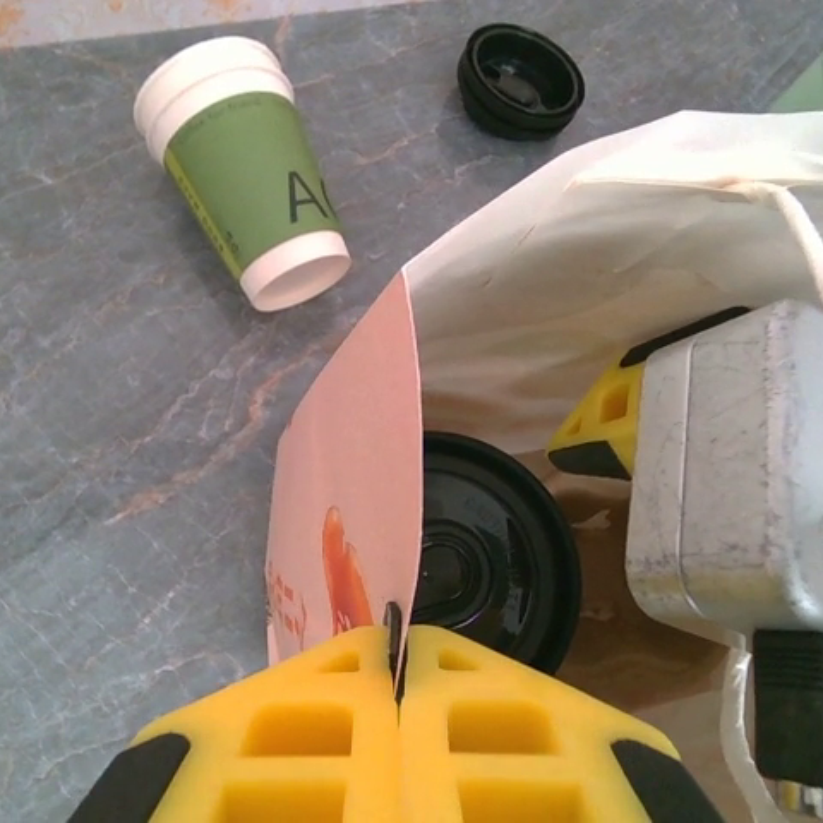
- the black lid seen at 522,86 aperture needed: 8.7 cm
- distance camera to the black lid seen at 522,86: 48.2 cm
